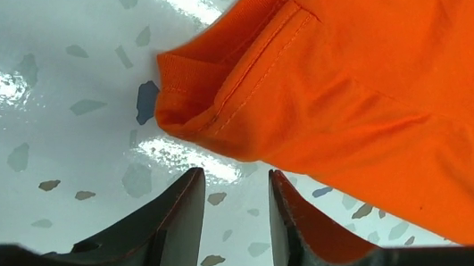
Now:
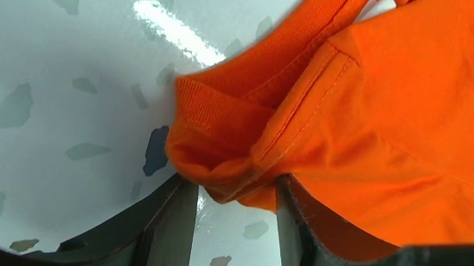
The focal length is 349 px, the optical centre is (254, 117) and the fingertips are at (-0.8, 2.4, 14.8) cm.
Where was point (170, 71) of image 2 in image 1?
[147, 34]
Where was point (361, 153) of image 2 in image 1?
[339, 99]
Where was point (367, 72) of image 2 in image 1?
[333, 23]
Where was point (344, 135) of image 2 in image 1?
[316, 83]
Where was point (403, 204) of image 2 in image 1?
[391, 144]
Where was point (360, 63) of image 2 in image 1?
[320, 18]
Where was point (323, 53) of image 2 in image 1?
[285, 10]
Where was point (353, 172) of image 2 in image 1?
[332, 117]
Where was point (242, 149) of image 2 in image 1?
[211, 103]
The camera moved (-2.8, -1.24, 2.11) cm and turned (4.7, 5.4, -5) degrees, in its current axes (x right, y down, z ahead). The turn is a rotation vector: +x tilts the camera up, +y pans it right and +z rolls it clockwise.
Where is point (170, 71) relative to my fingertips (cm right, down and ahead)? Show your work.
Same point in image 1: (147, 34)
Lens distortion: small
Corrected for the turn = (147, 34) rotated by (-4.7, -5.4, 5) degrees = (119, 51)
Disparity in x = 119 - 170 = -51 px
Pixels from centre = 119 - 254 = -135 px
Depth = (focal length × move right - pixels from centre × move ahead) / disparity = (349 × (-2.8) - (-135) × 2.11) / (-51) = (-977.2 - (-284.85)) / (-51) = -692.35 / (-51) = 13.6 cm
Right of the camera = (x - centre x) × depth / focal length = (170 - 254) × 13.6 / 349 = -3.3 cm
Down from the camera = (y - centre y) × depth / focal length = (71 - 117) × 13.6 / 349 = -1.8 cm
Offset = (right, down, depth) - fingertips = (-3.3, -1.8, 13.6) - (-0.8, 2.4, 14.8) = (-2.5, -4.2, -1.2) cm
Between the fingers? no
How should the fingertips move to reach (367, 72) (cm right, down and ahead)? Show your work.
Same point in image 1: (333, 23)
Lens distortion: small
Corrected for the turn = (333, 23) rotated by (-4.7, -5.4, 5) degrees = (304, 60)
Disparity in x = 304 - 367 = -63 px
Pixels from centre = 304 - 254 = 50 px
Depth = (focal length × move right - pixels from centre × move ahead) / disparity = (349 × (-2.8) - 50 × 2.11) / (-63) = (-977.2 - 105.5) / (-63) = -1082.7 / (-63) = 17.2 cm
Right of the camera = (x - centre x) × depth / focal length = (367 - 254) × 17.2 / 349 = 5.6 cm
Down from the camera = (y - centre y) × depth / focal length = (72 - 117) × 17.2 / 349 = -2.2 cm
Offset = (right, down, depth) - fingertips = (5.6, -2.2, 17.2) - (-0.8, 2.4, 14.8) = (6.4, -4.6, 2.4) cm
Between the fingers? no
